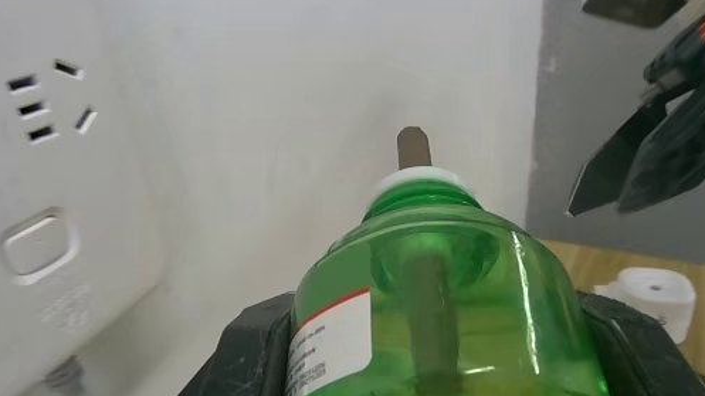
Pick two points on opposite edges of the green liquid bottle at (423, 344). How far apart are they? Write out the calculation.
Physical size: about 3.9 cm
Edge pixels: (294, 331), (597, 362)
Apparent size = sqrt((597 - 294)^2 + (362 - 331)^2) = 305 px
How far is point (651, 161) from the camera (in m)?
0.218
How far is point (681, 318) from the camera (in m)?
0.439
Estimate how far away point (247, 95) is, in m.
0.257
